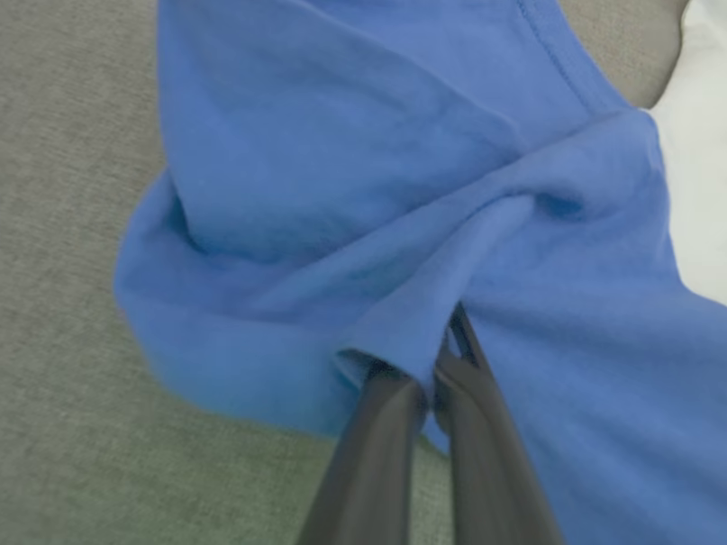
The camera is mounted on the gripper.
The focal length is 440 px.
Q1. From the spot at pixel (317,279), how far is the spot at pixel (161,365)?
[A] 2.2cm
[B] 8.3cm
[C] 4.3cm
A1. [C] 4.3cm

Q2. In this picture, how far from the camera is the spot at pixel (658,116)?
[A] 33.3cm
[B] 16.8cm
A2. [B] 16.8cm

Q3. How far does the spot at pixel (635,267) lie from the point of view of this shot?
[A] 13.8cm
[B] 6.9cm
A3. [A] 13.8cm

Q4. Next, the distance between the spot at pixel (635,267) and the spot at pixel (81,21).
[A] 11.8cm
[B] 20.4cm
[C] 3.9cm
[D] 6.8cm
A4. [B] 20.4cm

